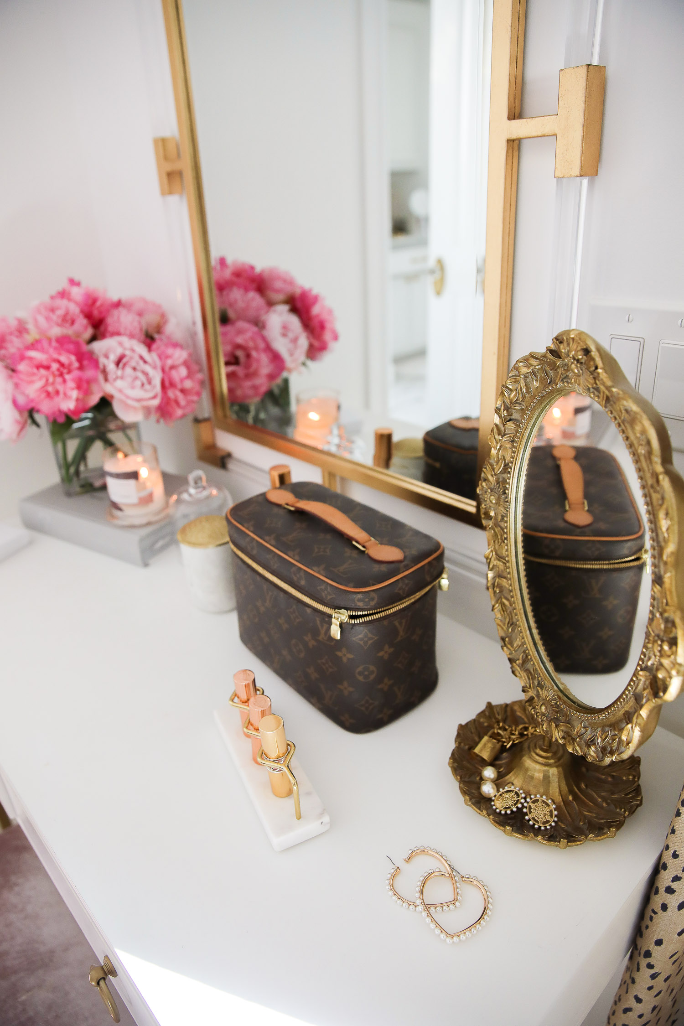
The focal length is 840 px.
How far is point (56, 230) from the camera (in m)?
1.16
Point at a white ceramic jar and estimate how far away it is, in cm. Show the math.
Location: (208, 563)
Opposite edges: (200, 516), (216, 612)
Size in the image = sqrt((216 - 200)^2 + (612 - 516)^2) = 97 px
Real size: about 10.3 cm
Depth = focal length * real size / size in the image = 840 * 10.3 / 97 = 89.2 cm
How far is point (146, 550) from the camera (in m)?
1.02
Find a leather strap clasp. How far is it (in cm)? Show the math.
Location: (338, 524)
Opposite edges: (270, 489), (402, 560)
Size in the image = sqrt((402 - 270)^2 + (560 - 489)^2) = 150 px
Real size: about 13.2 cm
Depth = focal length * real size / size in the image = 840 * 13.2 / 150 = 73.9 cm
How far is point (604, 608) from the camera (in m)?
0.63
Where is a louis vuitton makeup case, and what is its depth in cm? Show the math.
Location: (338, 600)
Opposite edges: (264, 494), (409, 709)
Size in the image = sqrt((409 - 264)^2 + (709 - 494)^2) = 259 px
Real size: about 22.4 cm
Depth = focal length * real size / size in the image = 840 * 22.4 / 259 = 72.6 cm
